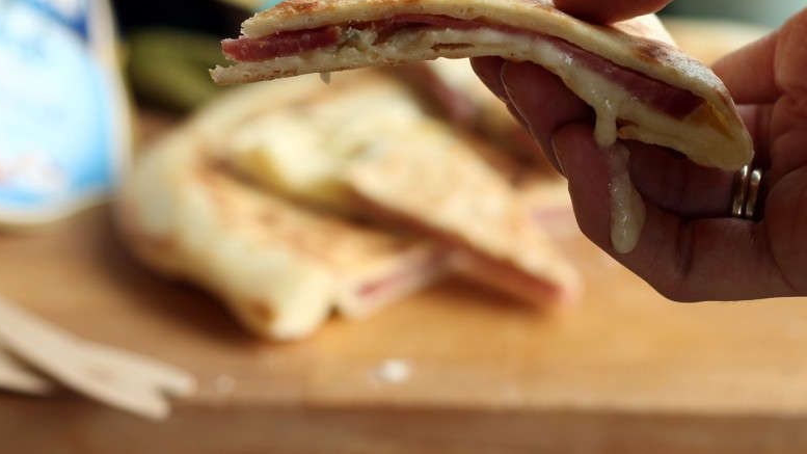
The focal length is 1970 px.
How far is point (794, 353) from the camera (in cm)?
61.6
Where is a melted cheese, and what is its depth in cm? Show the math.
Location: (623, 203)
Endpoints: (618, 143), (627, 252)
Size in the image = √((627 − 618)² + (252 − 143)²) = 109 px
Actual size ≈ 2.5 cm
Depth = focal length × actual size / size in the image = 1970 × 2.5 / 109 = 45.2 cm
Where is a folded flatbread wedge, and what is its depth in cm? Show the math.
Location: (515, 33)
Endpoints: (248, 19), (736, 113)
Size in the image = √((736 − 248)² + (113 − 19)²) = 497 px
Actual size ≈ 11.0 cm
Depth = focal length × actual size / size in the image = 1970 × 11.0 / 497 = 43.6 cm
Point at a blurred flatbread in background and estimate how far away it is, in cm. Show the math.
Location: (402, 177)
Endpoints: (267, 109), (579, 278)
Size in the image = √((579 − 267)² + (278 − 109)²) = 355 px
Actual size ≈ 11.8 cm
Depth = focal length × actual size / size in the image = 1970 × 11.8 / 355 = 65.5 cm
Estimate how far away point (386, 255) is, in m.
0.629
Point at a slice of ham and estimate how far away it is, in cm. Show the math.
Location: (412, 22)
Endpoints: (227, 39), (701, 101)
Size in the image = √((701 − 227)² + (101 − 39)²) = 478 px
Actual size ≈ 10.6 cm
Depth = focal length × actual size / size in the image = 1970 × 10.6 / 478 = 43.7 cm
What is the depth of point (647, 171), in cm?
46.7
